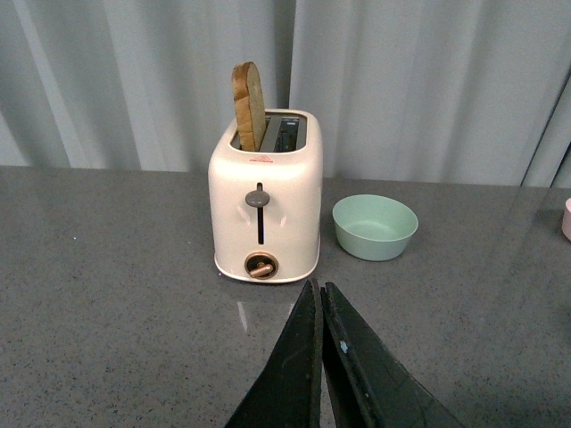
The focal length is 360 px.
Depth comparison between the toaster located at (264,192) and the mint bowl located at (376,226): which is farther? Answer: mint bowl
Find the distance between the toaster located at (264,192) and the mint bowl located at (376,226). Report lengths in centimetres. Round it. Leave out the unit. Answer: 27
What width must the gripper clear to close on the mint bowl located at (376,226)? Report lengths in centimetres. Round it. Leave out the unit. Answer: 11
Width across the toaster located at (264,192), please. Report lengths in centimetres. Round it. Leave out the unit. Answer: 12
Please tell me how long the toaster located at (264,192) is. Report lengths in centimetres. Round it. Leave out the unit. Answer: 18
